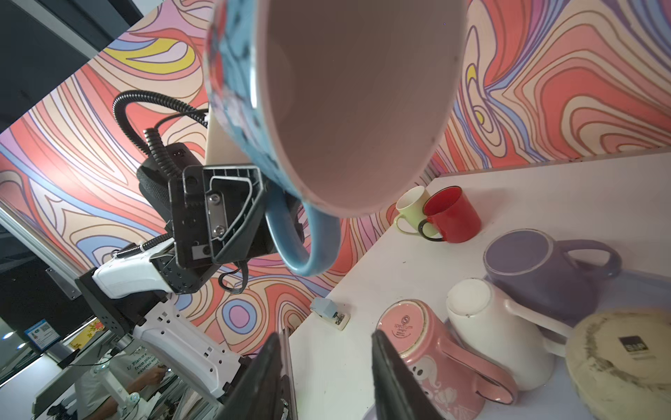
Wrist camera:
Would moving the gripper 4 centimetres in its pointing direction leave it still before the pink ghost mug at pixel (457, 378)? Yes
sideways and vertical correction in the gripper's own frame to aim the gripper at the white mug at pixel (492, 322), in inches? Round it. 7 inches to the right, 5 inches down
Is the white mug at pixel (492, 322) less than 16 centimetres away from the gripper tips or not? No
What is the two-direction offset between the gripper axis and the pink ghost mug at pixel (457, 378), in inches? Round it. 6 inches to the right, 7 inches down
